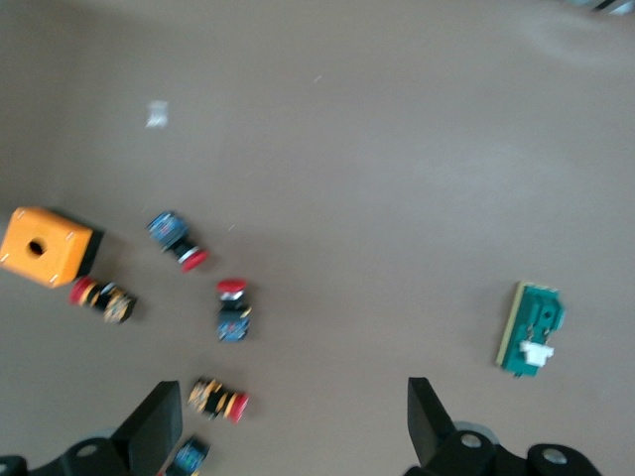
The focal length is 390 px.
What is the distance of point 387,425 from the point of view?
0.549 m

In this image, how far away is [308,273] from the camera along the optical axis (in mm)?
524

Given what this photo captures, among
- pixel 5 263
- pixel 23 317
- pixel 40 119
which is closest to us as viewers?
pixel 5 263

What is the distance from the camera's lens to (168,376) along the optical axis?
546 mm

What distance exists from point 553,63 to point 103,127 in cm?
58.8

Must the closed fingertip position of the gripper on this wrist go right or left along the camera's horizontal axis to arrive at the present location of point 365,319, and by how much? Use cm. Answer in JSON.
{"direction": "right", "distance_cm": 7.2}

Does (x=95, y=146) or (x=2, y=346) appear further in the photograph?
(x=2, y=346)

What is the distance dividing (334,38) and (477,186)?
267mm

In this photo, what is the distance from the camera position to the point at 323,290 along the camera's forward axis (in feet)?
1.729

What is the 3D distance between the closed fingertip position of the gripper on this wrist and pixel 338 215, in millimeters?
365

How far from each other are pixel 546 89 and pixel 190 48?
459 millimetres

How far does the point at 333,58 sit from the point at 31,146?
0.419 metres

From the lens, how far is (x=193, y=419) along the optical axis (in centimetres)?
55.4

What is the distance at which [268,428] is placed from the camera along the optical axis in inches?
21.78

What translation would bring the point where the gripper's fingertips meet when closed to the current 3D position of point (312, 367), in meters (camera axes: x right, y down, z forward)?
(-0.002, 0.114, 0.376)

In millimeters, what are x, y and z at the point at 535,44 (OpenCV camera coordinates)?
(272, -251, 482)

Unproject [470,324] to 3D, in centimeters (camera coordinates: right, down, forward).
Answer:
(20.7, 11.4, 52.9)

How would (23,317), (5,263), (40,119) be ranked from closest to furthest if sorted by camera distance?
(5,263)
(40,119)
(23,317)

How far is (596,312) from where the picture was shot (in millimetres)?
525

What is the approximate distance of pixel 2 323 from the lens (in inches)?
21.28

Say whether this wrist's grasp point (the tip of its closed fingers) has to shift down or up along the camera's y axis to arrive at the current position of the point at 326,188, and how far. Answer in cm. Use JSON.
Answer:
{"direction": "up", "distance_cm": 13.3}

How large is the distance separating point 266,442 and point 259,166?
0.395 metres

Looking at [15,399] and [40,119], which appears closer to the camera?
[40,119]

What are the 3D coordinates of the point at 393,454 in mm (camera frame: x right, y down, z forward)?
(106, 309, 555)

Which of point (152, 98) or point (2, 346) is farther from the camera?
point (2, 346)

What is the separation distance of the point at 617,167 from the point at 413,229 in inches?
10.96

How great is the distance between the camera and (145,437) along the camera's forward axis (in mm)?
119
